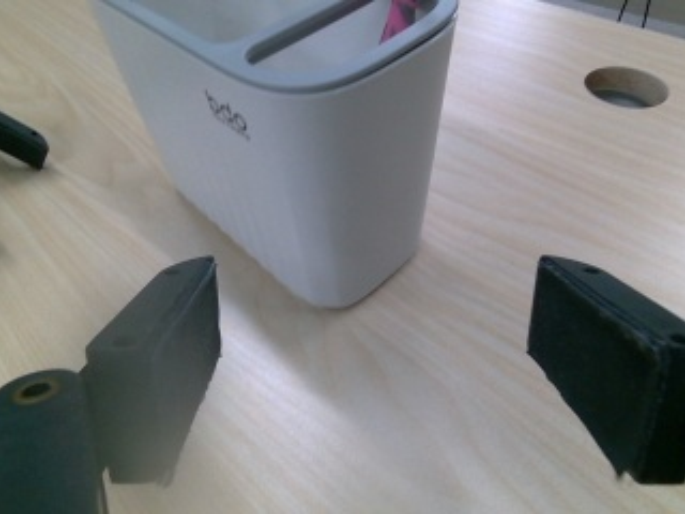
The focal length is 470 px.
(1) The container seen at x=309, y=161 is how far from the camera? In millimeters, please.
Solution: Around 136 millimeters
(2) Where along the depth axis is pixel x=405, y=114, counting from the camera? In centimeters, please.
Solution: Around 14.3 centimeters
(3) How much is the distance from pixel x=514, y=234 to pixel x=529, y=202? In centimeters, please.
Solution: Around 2.6 centimeters
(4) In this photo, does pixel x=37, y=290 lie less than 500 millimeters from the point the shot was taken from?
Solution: Yes
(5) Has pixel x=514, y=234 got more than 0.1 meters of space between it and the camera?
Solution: Yes
